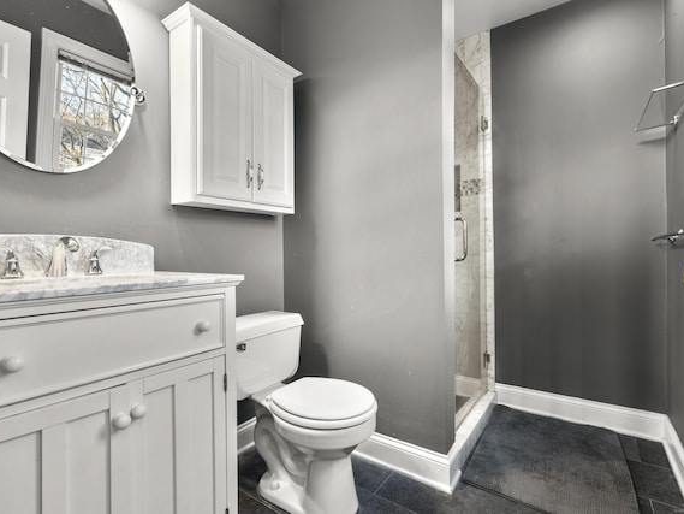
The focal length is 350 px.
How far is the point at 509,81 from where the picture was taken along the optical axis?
8.08 feet

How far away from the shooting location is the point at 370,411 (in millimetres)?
1345

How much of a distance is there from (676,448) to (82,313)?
2534 millimetres

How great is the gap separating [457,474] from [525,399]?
40.3 inches

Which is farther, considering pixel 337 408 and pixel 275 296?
pixel 275 296

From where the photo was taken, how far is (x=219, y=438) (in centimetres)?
112

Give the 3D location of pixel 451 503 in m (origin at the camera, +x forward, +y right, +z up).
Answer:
(1.48, 0.45, -1.02)

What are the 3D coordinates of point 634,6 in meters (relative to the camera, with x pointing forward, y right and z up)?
(2.09, 1.67, 1.44)

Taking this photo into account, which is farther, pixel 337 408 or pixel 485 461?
pixel 485 461

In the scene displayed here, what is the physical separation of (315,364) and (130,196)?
126 cm

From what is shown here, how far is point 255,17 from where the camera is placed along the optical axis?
196 centimetres

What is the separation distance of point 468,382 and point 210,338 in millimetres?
1910

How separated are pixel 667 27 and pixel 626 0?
31 cm

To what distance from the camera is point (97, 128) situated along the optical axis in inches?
52.3

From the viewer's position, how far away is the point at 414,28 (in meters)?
1.67

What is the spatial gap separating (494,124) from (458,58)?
51cm

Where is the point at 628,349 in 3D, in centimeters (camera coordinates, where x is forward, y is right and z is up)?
(212, 166, -54)

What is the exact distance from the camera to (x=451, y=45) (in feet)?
5.53

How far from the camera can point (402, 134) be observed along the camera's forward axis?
1715 mm

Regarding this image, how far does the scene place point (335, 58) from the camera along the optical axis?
1925 millimetres

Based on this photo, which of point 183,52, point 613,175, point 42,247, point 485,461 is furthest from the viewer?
point 613,175

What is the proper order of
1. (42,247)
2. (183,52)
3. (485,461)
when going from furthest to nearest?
1. (485,461)
2. (183,52)
3. (42,247)

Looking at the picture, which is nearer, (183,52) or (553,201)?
(183,52)
